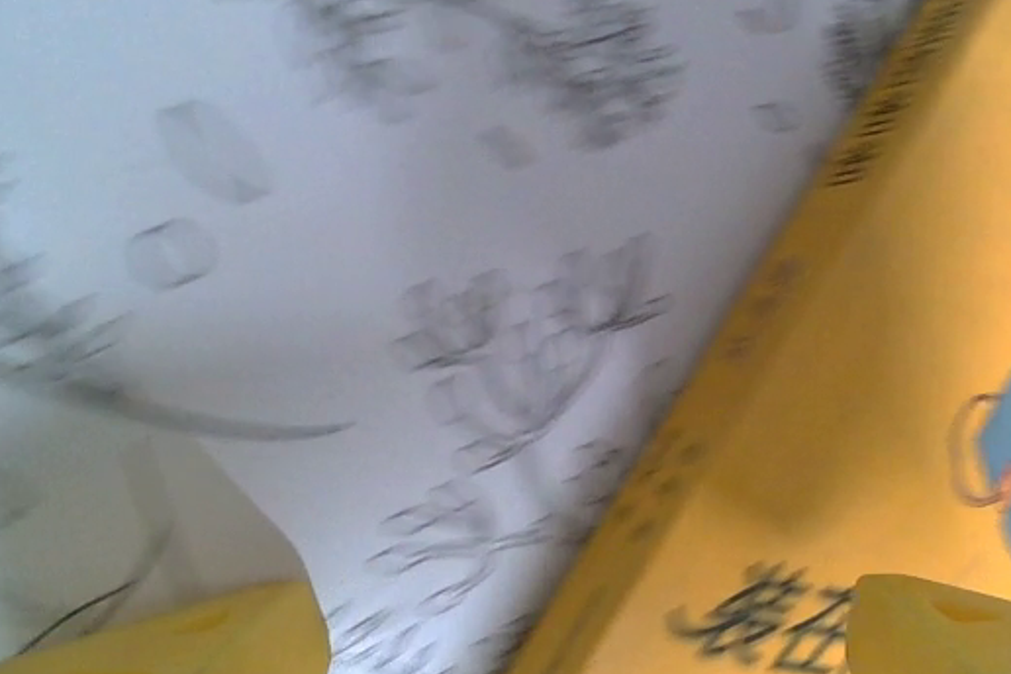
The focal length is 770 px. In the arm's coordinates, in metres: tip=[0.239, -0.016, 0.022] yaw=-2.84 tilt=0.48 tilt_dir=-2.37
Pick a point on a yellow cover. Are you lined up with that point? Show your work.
Yellow cover: pixel (915, 351)
Where the gripper would land: (564, 588)
Error right in the image ≈ 0.049 m
Error up in the image ≈ 0.028 m
Image right, in the arm's axes = (cos(yaw), sin(yaw)) = (cos(-2.84), sin(-2.84)) = (-0.955, -0.297)
Image up, in the arm's axes = (-sin(yaw), cos(yaw)) = (0.297, -0.955)
Move = error right × image right + error up × image up = 0.049 × (-0.955, -0.297) + 0.028 × (0.297, -0.955) = (-0.038, -0.041) m
Target = tip + move = (0.239, -0.016) + (-0.038, -0.041) = (0.201, -0.057) m
Length of the move = √((-0.038)² + (-0.041)²) = 0.056 m
Lined up (within 0.02 m)? 0.056 ≥ 0.02, so no
